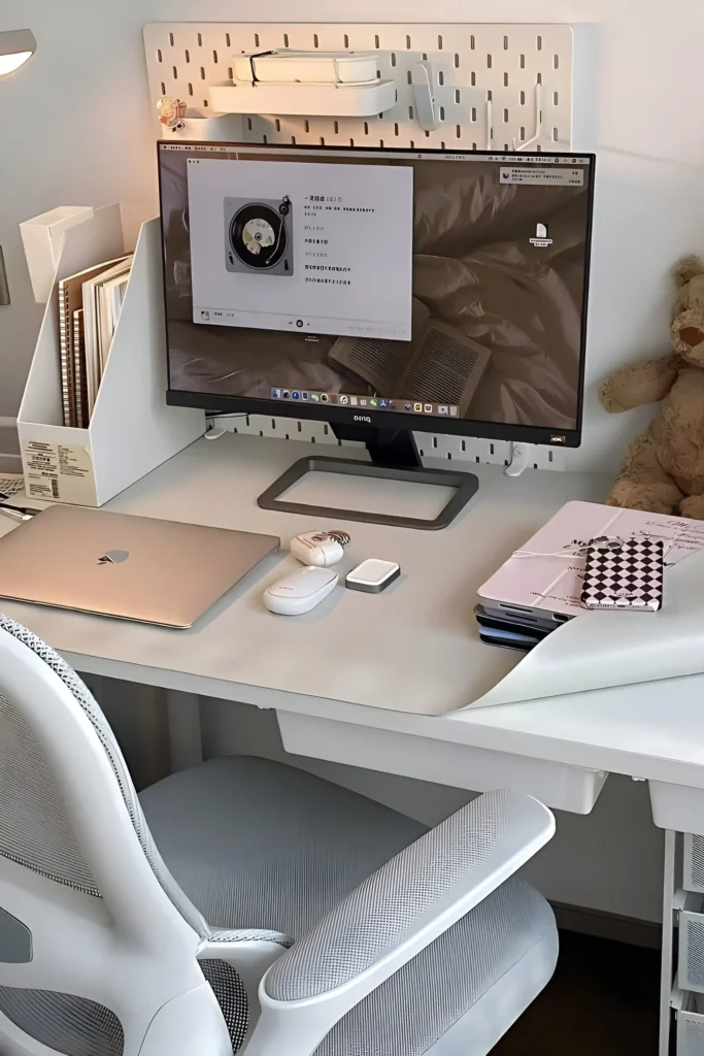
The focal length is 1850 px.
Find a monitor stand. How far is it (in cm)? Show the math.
Pixel: (380, 467)
Edge pixels: (278, 477), (477, 482)
Span in the image = √((477 − 278)² + (482 − 477)²) = 199 px
Actual span ≈ 24.4 cm
Depth = focal length × actual span ÷ span in the image = 1850 × 24.4 ÷ 199 = 226.8 cm
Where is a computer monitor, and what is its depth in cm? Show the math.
Pixel: (380, 289)
Edge pixels: (165, 263), (585, 314)
Span in the image = √((585 − 165)² + (314 − 263)²) = 423 px
Actual span ≈ 49.3 cm
Depth = focal length × actual span ÷ span in the image = 1850 × 49.3 ÷ 423 = 215.6 cm
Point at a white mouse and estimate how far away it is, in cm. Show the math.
Pixel: (300, 590)
Edge pixels: (265, 605), (337, 574)
Span in the image = √((337 − 265)² + (605 − 574)²) = 78 px
Actual span ≈ 8.3 cm
Depth = focal length × actual span ÷ span in the image = 1850 × 8.3 ÷ 78 = 196.9 cm
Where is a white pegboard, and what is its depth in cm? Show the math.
Pixel: (398, 51)
Edge pixels: (155, 23), (578, 145)
Span in the image = √((578 − 155)² + (145 − 23)²) = 440 px
Actual span ≈ 52.8 cm
Depth = focal length × actual span ÷ span in the image = 1850 × 52.8 ÷ 440 = 222.0 cm
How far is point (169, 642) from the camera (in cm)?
192.2
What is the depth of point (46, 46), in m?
2.40
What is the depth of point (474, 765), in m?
1.81
